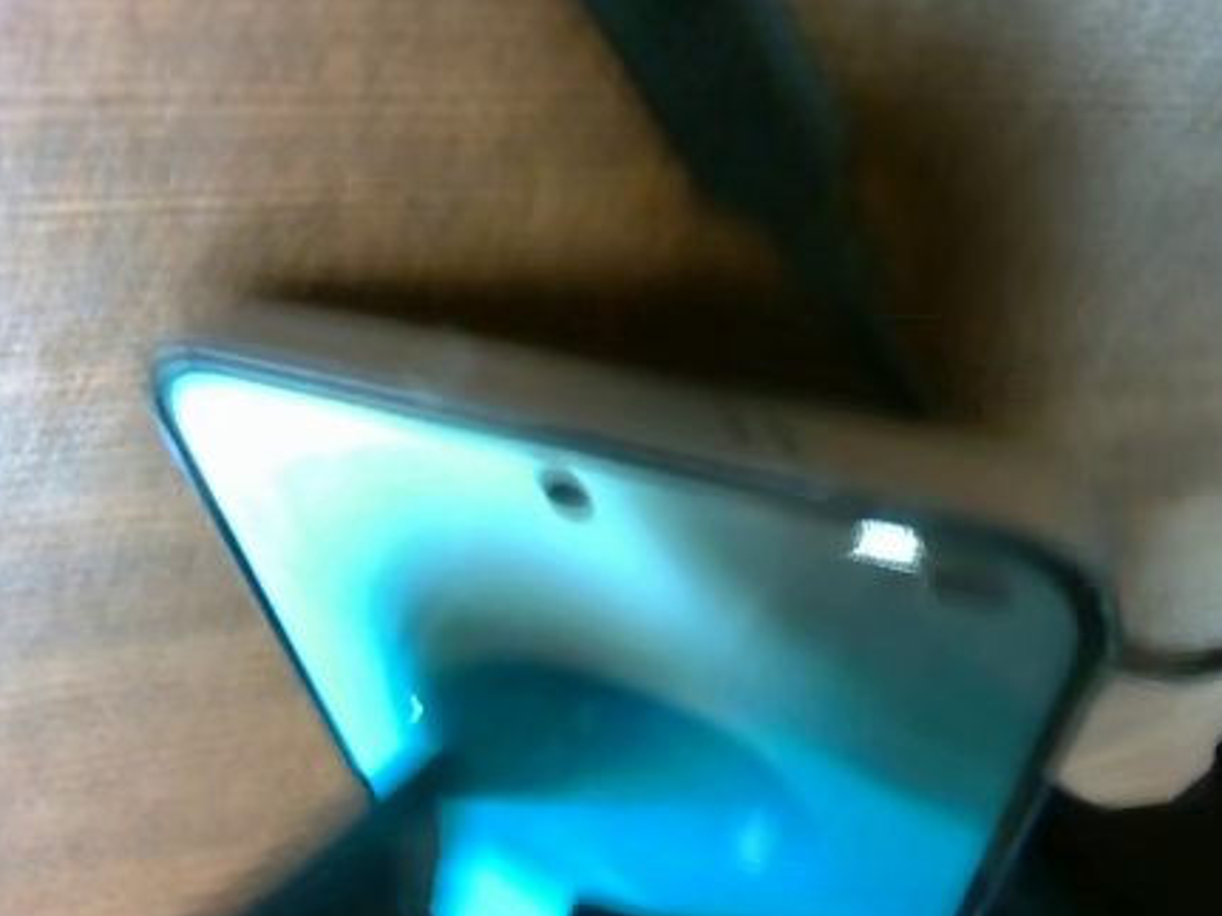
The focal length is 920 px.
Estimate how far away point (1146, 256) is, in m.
0.10
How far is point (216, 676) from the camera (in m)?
0.10
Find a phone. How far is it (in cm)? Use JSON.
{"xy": [724, 605], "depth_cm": 6.8}
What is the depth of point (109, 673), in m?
0.09
